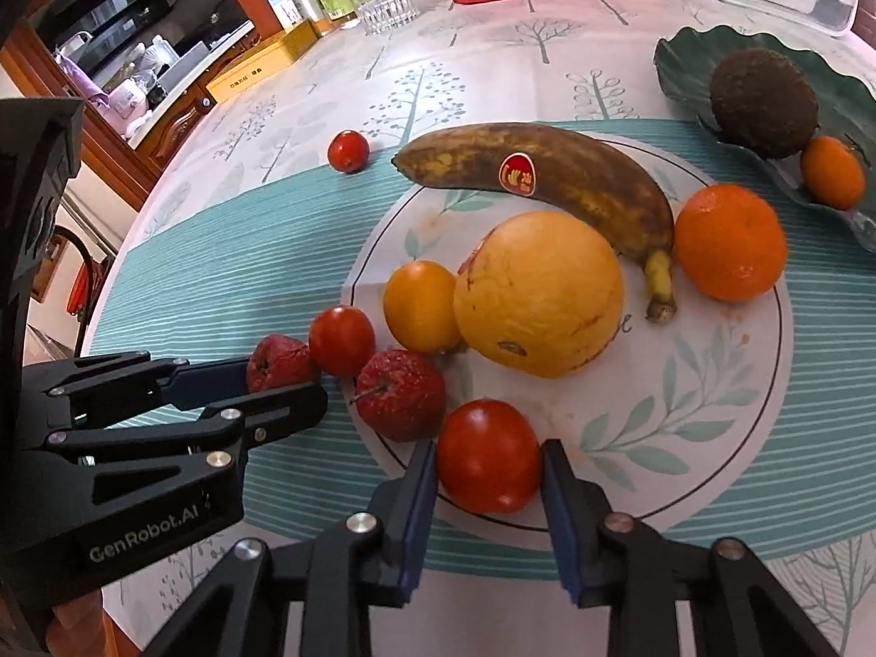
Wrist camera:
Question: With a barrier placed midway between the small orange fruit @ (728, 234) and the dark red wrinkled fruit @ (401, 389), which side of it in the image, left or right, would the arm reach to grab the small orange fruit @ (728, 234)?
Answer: right

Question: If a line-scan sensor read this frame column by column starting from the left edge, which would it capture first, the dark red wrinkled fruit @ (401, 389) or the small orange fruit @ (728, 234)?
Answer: the dark red wrinkled fruit

